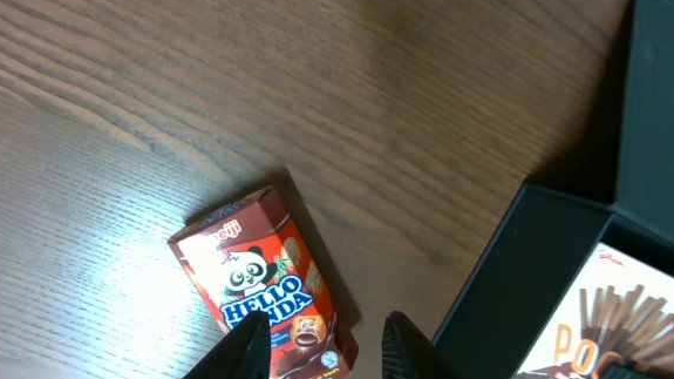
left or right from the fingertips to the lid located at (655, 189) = right
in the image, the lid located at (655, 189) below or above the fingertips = above
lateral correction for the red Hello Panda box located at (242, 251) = left
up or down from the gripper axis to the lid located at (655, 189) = down
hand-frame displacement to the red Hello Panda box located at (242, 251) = left 5.0 cm, down 6.4 cm and forward 12.8 cm
